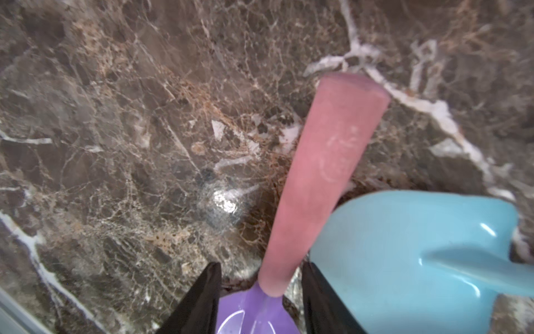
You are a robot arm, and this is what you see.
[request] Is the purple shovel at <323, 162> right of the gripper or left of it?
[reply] right
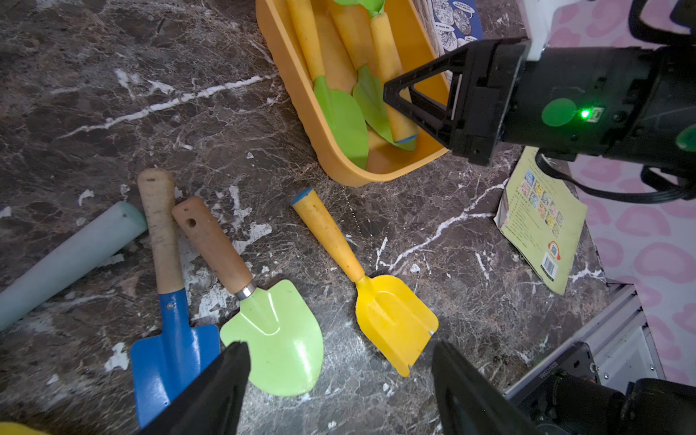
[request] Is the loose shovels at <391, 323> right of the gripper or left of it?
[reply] right
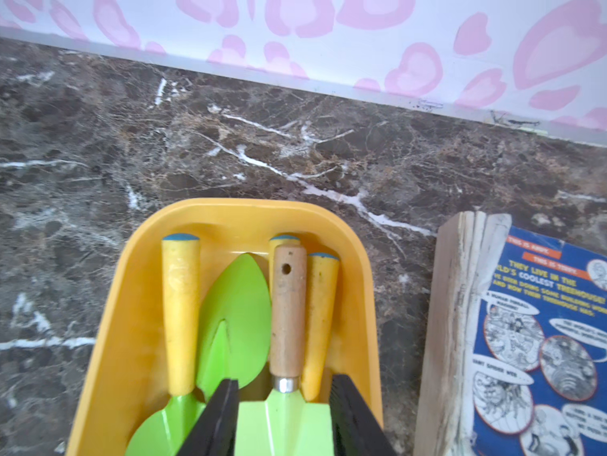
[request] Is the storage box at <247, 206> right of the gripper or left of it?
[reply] left
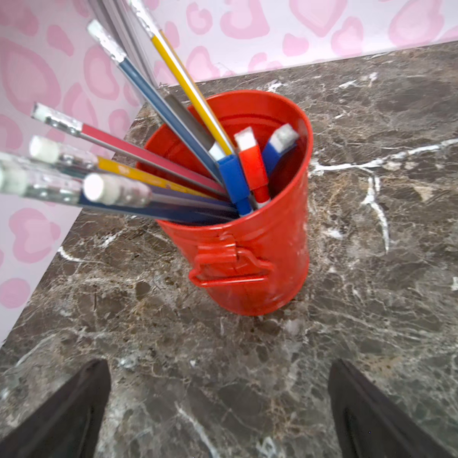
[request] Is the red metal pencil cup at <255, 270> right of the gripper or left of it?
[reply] right
